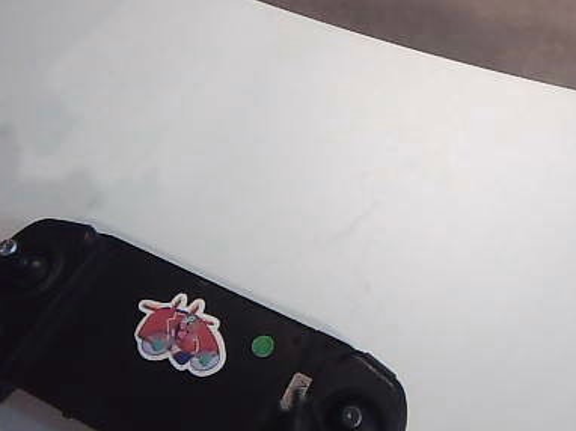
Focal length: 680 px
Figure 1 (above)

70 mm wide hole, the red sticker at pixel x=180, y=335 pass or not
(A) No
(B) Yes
B
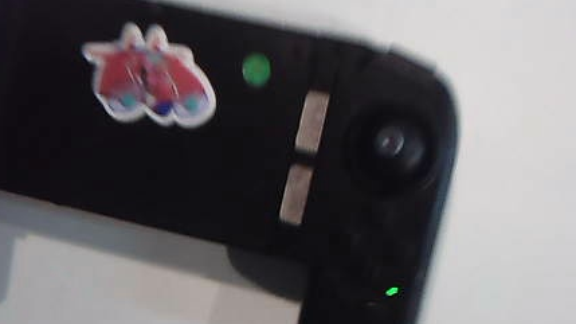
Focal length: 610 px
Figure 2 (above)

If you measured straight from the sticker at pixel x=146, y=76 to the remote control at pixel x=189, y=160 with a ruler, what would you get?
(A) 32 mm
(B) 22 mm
A
